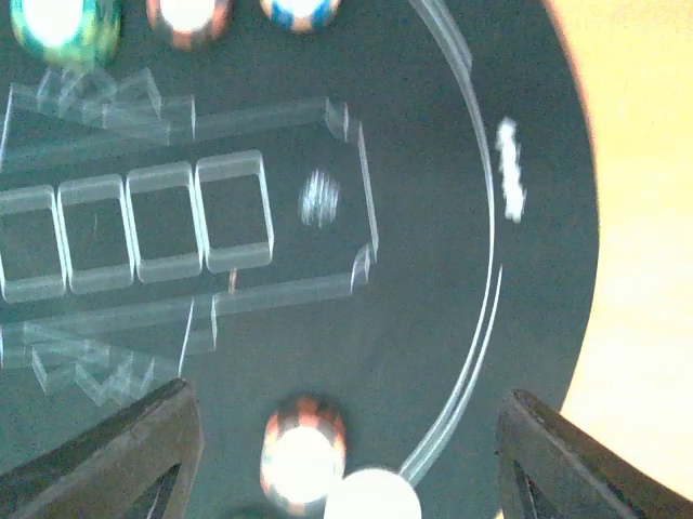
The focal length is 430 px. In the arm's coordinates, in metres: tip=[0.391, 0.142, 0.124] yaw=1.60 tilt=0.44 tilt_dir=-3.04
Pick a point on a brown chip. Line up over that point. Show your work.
Brown chip: pixel (304, 448)
Where the gripper would land: (360, 326)
Error right in the picture ~ -0.026 m
Error up in the picture ~ -0.055 m
Picture right, in the arm's axes = (cos(yaw), sin(yaw)) = (cos(1.60), sin(1.60)) = (-0.029, 1.000)
Picture up, in the arm's axes = (-sin(yaw), cos(yaw)) = (-1.000, -0.029)
Move = error right * picture right + error up * picture up = -0.026 * (-0.029, 1.000) + (-0.055) * (-1.000, -0.029) = (0.056, -0.024) m
Goal = tip + move = (0.391, 0.142) + (0.056, -0.024) = (0.447, 0.118) m
Distance to move = sqrt(0.056**2 + (-0.024)**2) = 0.061 m
Lined up before the move (within 0.02 m)? 0.061 >= 0.02, so no
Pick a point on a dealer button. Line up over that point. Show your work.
Dealer button: pixel (370, 501)
Where the gripper would land: (360, 326)
Error right in the picture ~ 0.006 m
Error up in the picture ~ -0.085 m
Picture right, in the arm's axes = (cos(yaw), sin(yaw)) = (cos(1.60), sin(1.60)) = (-0.029, 1.000)
Picture up, in the arm's axes = (-sin(yaw), cos(yaw)) = (-1.000, -0.029)
Move = error right * picture right + error up * picture up = 0.006 * (-0.029, 1.000) + (-0.085) * (-1.000, -0.029) = (0.085, 0.008) m
Goal = tip + move = (0.391, 0.142) + (0.085, 0.008) = (0.476, 0.150) m
Distance to move = sqrt(0.085**2 + 0.008**2) = 0.085 m
Lined up before the move (within 0.02 m)? 0.085 >= 0.02, so no
